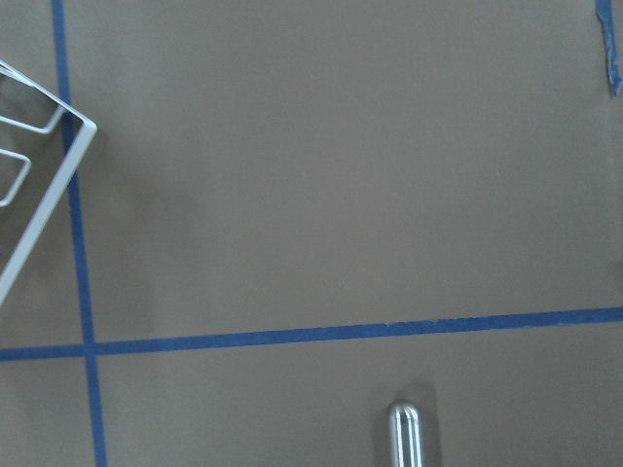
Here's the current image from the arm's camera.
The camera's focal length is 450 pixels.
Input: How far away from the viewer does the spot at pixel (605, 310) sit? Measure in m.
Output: 0.307
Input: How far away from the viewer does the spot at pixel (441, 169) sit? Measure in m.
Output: 0.321
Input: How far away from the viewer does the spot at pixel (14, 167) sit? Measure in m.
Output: 0.361
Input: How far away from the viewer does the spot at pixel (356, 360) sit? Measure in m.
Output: 0.329
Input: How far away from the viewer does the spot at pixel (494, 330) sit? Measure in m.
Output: 0.316
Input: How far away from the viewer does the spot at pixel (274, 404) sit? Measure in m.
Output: 0.337
